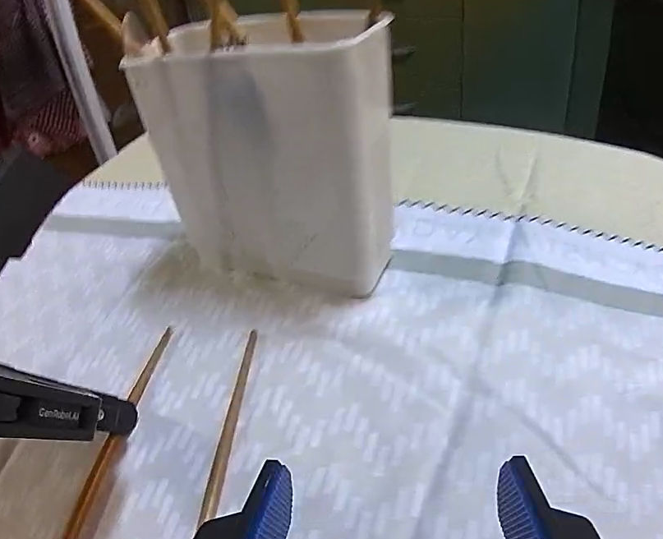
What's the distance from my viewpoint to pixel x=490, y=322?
Pixel x=490, y=322 sits about 27.8 cm away.
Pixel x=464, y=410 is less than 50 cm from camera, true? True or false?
True.
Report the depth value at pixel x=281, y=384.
The depth is 26.8 cm.
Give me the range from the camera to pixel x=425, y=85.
Its depth is about 170.0 cm.
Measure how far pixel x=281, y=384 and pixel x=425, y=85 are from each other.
About 164.1 cm, straight-line.
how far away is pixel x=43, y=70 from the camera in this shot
105.5 cm, roughly.
